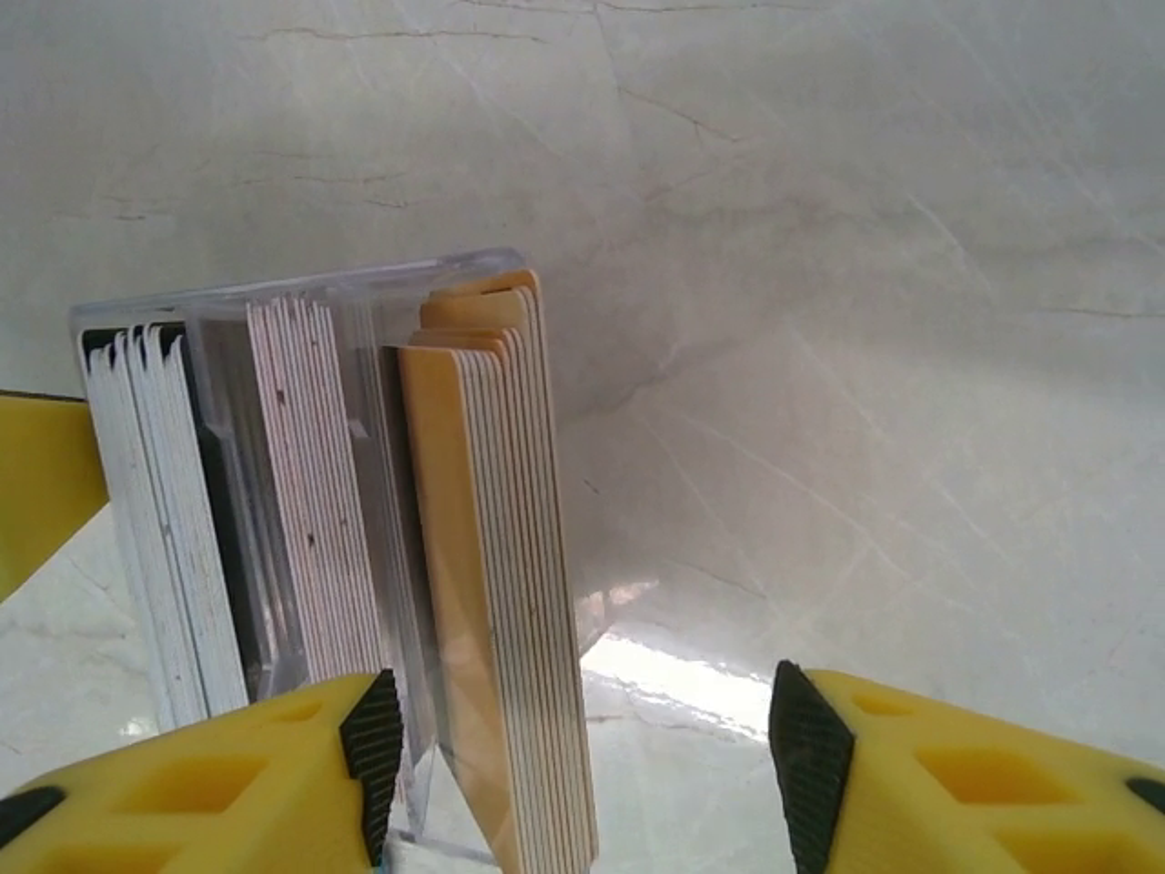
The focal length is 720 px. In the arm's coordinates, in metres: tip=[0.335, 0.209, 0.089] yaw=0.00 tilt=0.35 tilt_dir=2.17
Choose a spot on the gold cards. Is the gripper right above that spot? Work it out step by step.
Gold cards: pixel (501, 603)
Where the gripper would land: (594, 685)
Offset right in the image ≈ -0.012 m
Offset up in the image ≈ 0.012 m
Image right, in the arm's axes = (cos(yaw), sin(yaw)) = (cos(0.00), sin(0.00)) = (1.000, 0.000)
Image up, in the arm's axes = (-sin(yaw), cos(yaw)) = (0.000, 1.000)
Move = offset right × image right + offset up × image up = -0.012 × (1.000, 0.000) + 0.012 × (0.000, 1.000) = (-0.012, 0.012) m
New position = tip + move = (0.335, 0.209) + (-0.012, 0.012) = (0.323, 0.221) m
Length of the move = √((-0.012)² + 0.012²) = 0.017 m
Lined up (within 0.02 m)? 0.017 < 0.02, so yes
